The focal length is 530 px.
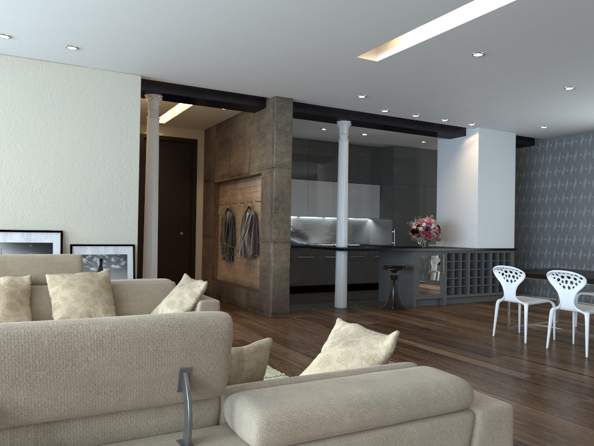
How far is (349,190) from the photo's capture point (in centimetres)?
1098

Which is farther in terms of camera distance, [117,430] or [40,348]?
[117,430]

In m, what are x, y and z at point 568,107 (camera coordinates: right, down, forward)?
(3.85, -1.64, 7.51)

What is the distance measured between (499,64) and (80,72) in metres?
4.62

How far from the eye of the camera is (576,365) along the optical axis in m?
4.82

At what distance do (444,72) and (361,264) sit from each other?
17.4ft

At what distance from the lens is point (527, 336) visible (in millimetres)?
6147

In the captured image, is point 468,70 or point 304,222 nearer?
point 468,70

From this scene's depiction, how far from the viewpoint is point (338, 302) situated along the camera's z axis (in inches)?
322

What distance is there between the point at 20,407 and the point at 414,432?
1118 mm

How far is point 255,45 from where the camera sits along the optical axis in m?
5.22

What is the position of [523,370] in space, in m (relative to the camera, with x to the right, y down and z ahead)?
(1.98, 1.29, 4.62)

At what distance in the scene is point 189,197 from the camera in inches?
382

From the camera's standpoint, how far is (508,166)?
9388 mm

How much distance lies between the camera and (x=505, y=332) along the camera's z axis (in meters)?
6.38

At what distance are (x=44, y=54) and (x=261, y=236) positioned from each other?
347cm

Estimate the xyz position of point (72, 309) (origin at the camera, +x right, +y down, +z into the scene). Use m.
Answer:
(-1.80, 0.70, 4.27)

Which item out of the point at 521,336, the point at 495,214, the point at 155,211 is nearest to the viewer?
the point at 521,336

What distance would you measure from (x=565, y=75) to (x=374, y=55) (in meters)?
2.27

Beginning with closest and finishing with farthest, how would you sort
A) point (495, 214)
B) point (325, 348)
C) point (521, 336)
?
point (325, 348)
point (521, 336)
point (495, 214)

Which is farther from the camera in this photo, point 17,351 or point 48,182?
point 48,182

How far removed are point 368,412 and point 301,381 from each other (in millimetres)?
291

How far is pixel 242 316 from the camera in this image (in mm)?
7242
